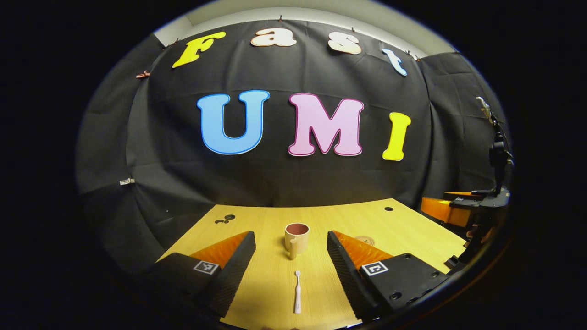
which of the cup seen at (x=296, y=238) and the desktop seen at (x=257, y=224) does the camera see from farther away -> desktop
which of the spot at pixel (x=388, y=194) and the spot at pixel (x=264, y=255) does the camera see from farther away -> spot at pixel (x=388, y=194)
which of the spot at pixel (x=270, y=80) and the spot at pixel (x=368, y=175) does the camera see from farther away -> spot at pixel (x=368, y=175)
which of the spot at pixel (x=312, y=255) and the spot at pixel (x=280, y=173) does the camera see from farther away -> spot at pixel (x=280, y=173)
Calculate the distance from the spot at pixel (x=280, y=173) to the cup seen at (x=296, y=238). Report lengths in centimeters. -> 35.6
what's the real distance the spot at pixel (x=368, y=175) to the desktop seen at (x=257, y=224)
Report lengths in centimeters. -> 61.7
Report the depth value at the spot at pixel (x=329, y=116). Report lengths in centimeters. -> 59.2
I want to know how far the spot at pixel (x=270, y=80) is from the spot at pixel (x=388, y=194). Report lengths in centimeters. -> 95.0
